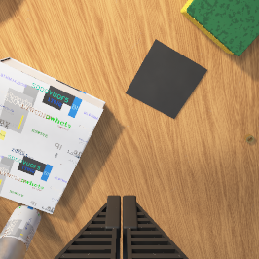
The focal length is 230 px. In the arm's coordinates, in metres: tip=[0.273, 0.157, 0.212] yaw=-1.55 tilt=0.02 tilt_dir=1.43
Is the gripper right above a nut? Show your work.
Nut: at (249, 140)
Spot straight below the gripper: (125, 80)
Offset right in the image ≈ 0.217 m
Offset up in the image ≈ -0.102 m
Image right, in the arm's axes = (cos(yaw), sin(yaw)) = (cos(-1.55), sin(-1.55)) = (0.021, -1.000)
Image up, in the arm's axes = (-sin(yaw), cos(yaw)) = (1.000, 0.021)
Move = offset right · image right + offset up · image up = 0.217 · (0.021, -1.000) + (-0.102) · (1.000, 0.021) = (-0.097, -0.219) m
Target = tip + move = (0.273, 0.157) + (-0.097, -0.219) = (0.176, -0.062) m
Length of the move = √((-0.097)² + (-0.219)²) = 0.240 m
Lined up (within 0.02 m)? 0.240 ≥ 0.02, so no
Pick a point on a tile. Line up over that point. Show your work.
Tile: at (165, 79)
Spot straight below the gripper: (125, 80)
Offset right in the image ≈ 0.063 m
Offset up in the image ≈ 0.004 m
Image right, in the arm's axes = (cos(yaw), sin(yaw)) = (cos(-1.55), sin(-1.55)) = (0.021, -1.000)
Image up, in the arm's axes = (-sin(yaw), cos(yaw)) = (1.000, 0.021)
Move = offset right · image right + offset up · image up = 0.063 · (0.021, -1.000) + 0.004 · (1.000, 0.021) = (0.005, -0.063) m
Target = tip + move = (0.273, 0.157) + (0.005, -0.063) = (0.278, 0.094) m
Length of the move = √(0.005² + (-0.063)²) = 0.063 m
Lined up to begin with (within 0.02 m)? 0.063 ≥ 0.02, so no
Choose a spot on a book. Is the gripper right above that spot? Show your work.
Book: at (31, 135)
Spot straight below the gripper: (125, 80)
Offset right in the image ≈ -0.147 m
Offset up in the image ≈ -0.082 m
Image right, in the arm's axes = (cos(yaw), sin(yaw)) = (cos(-1.55), sin(-1.55)) = (0.021, -1.000)
Image up, in the arm's axes = (-sin(yaw), cos(yaw)) = (1.000, 0.021)
Move = offset right · image right + offset up · image up = -0.147 · (0.021, -1.000) + (-0.082) · (1.000, 0.021) = (-0.085, 0.145) m
Target = tip + move = (0.273, 0.157) + (-0.085, 0.145) = (0.188, 0.302) m
Length of the move = √((-0.085)² + 0.145²) = 0.168 m
Lined up (within 0.02 m)? 0.168 ≥ 0.02, so no
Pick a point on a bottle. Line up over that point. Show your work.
Bottle: at (12, 244)
Spot straight below the gripper: (125, 80)
Offset right in the image ≈ -0.180 m
Offset up in the image ≈ -0.249 m
Image right, in the arm's axes = (cos(yaw), sin(yaw)) = (cos(-1.55), sin(-1.55)) = (0.021, -1.000)
Image up, in the arm's axes = (-sin(yaw), cos(yaw)) = (1.000, 0.021)
Move = offset right · image right + offset up · image up = -0.180 · (0.021, -1.000) + (-0.249) · (1.000, 0.021) = (-0.253, 0.175) m
Target = tip + move = (0.273, 0.157) + (-0.253, 0.175) = (0.020, 0.332) m
Length of the move = √((-0.253)² + 0.175²) = 0.308 m
Lined up to begin with (within 0.02 m)? 0.308 ≥ 0.02, so no
